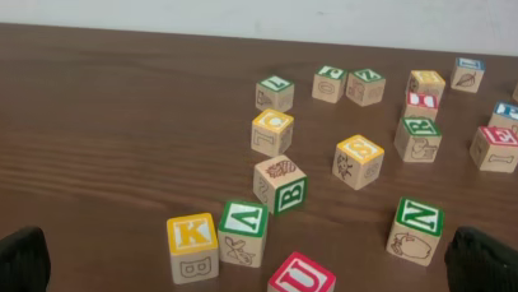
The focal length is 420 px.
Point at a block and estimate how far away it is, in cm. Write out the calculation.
Pixel: (192, 233)
Endpoints: (189, 216), (197, 280)
Apparent span = √((197 - 189)² + (280 - 216)²) = 64 px
Actual span ≈ 4.1 cm
Depth = focal length × actual span / apparent span = 420 × 4.1 / 64 = 26.9 cm
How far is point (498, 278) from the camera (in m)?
0.077
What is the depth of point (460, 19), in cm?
57.8
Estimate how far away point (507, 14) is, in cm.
56.7
